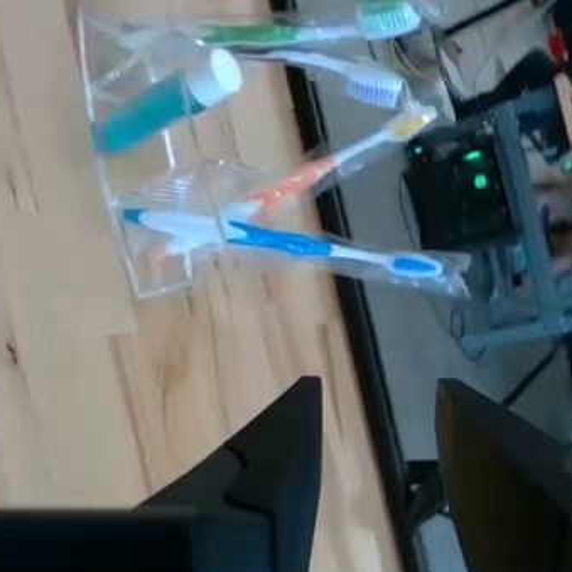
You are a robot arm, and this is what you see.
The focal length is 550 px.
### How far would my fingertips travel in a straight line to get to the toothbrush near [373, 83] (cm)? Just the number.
23.3

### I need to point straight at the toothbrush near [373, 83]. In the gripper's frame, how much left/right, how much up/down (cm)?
1.4 right, 6.4 up

